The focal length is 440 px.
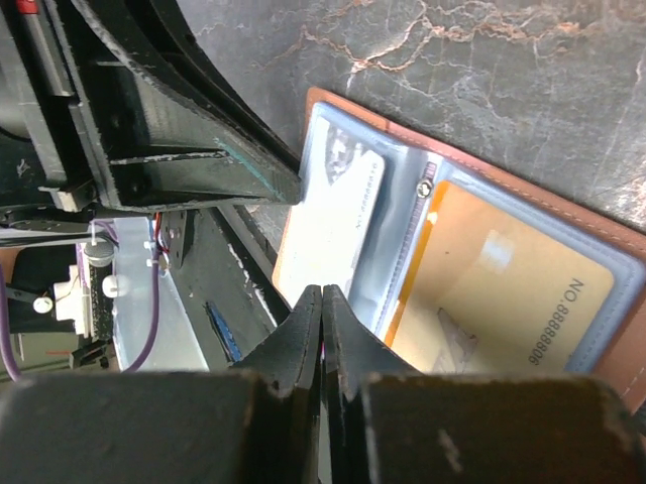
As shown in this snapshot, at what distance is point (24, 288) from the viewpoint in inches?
50.43

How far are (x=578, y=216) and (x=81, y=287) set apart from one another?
138.0cm

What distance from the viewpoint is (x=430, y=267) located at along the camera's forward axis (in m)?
0.135

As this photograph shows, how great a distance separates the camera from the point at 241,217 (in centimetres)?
28.9

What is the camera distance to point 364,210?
158 millimetres

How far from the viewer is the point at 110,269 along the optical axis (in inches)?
31.84

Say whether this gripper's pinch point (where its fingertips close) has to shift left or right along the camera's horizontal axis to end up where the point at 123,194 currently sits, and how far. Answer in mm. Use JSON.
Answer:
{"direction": "left", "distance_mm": 87}

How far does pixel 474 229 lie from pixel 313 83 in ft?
0.376

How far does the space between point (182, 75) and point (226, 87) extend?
0.062 ft

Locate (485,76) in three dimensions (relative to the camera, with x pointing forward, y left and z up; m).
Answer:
(0.124, -0.046, 0.047)

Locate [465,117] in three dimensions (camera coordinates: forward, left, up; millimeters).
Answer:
(130, -43, 37)

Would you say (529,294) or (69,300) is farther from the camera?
(69,300)

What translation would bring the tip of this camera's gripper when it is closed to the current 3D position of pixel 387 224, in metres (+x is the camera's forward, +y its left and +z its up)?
(0.004, -0.022, 0.024)

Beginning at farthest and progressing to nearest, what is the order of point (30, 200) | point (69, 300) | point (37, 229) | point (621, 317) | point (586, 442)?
point (69, 300) > point (37, 229) > point (30, 200) > point (621, 317) > point (586, 442)

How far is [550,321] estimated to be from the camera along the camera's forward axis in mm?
106

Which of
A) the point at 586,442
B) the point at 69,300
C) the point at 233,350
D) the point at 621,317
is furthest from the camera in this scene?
the point at 69,300

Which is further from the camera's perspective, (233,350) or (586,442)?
(233,350)

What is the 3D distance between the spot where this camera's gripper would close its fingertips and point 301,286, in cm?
5.4

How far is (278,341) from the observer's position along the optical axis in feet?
0.305

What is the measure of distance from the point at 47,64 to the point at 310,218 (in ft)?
0.382

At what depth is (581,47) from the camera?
0.101 m

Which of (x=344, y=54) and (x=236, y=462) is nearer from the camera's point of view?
(x=236, y=462)

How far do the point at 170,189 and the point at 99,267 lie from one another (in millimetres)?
698

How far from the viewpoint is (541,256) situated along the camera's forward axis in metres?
0.106

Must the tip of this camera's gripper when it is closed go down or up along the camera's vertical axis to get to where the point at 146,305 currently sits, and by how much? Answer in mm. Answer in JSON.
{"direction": "down", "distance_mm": 63}

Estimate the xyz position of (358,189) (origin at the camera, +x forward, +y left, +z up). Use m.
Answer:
(0.160, -0.013, 0.019)

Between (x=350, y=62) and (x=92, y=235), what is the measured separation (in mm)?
704
